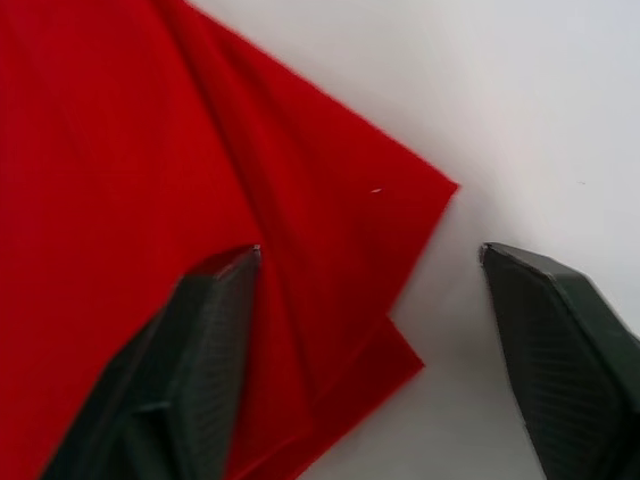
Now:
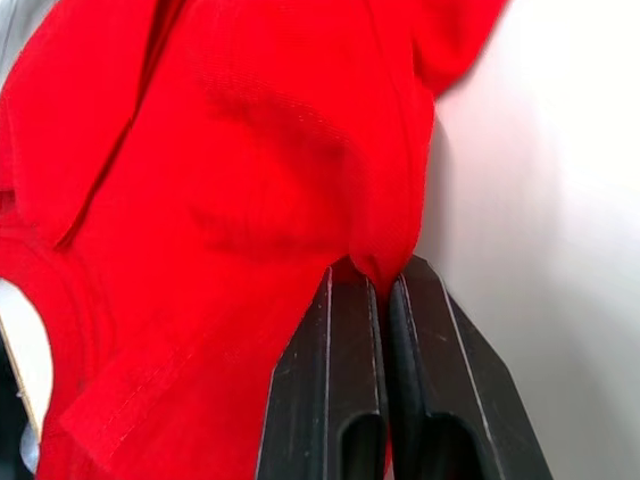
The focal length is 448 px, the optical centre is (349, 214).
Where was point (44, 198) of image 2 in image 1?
out of view
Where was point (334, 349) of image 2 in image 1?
on the gripper
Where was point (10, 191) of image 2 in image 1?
out of view
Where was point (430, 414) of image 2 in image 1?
on the gripper
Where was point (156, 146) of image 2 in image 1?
out of view
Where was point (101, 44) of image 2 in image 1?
out of view
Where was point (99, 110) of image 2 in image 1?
out of view
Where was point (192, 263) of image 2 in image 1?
out of view
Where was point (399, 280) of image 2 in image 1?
on the gripper
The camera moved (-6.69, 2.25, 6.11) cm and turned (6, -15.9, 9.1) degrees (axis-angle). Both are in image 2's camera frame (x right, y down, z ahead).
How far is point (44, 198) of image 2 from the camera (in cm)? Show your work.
In image 1: out of view, so can't triangulate
Depth ≈ 17.2 cm
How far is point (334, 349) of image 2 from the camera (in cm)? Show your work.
In image 1: it moves with the camera, so can't triangulate
Depth ≈ 6.3 cm
